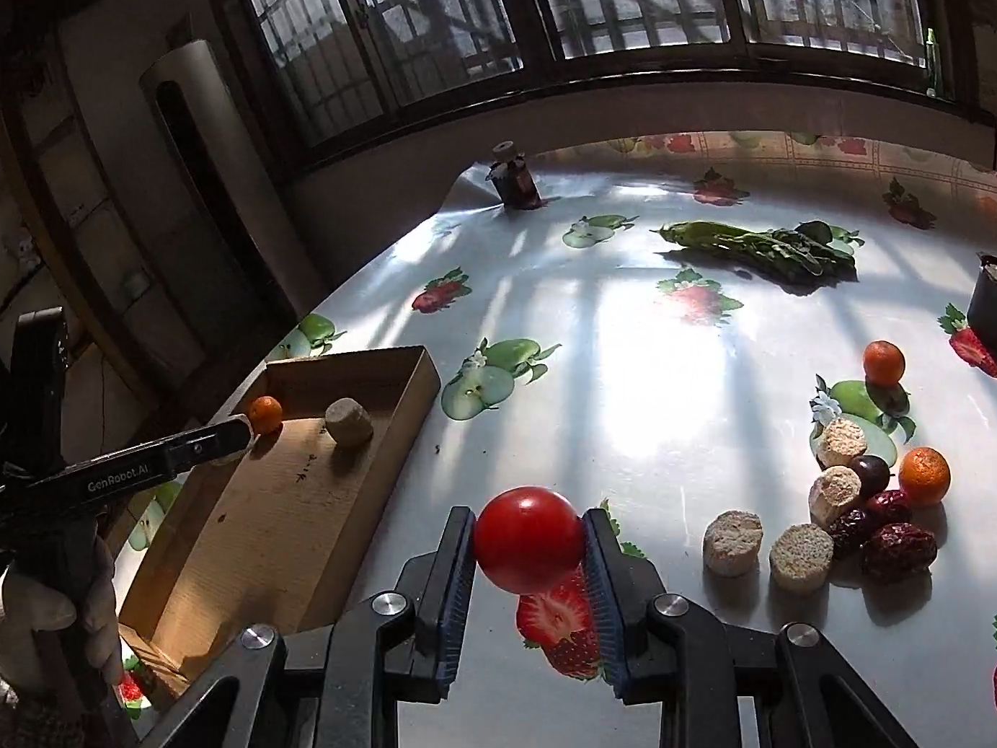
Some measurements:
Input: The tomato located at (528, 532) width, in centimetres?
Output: roughly 2.8 cm
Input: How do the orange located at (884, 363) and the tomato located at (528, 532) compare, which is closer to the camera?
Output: The tomato is nearer.
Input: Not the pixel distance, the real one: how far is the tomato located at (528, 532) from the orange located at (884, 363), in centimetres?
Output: Around 25.7 cm, point to point.
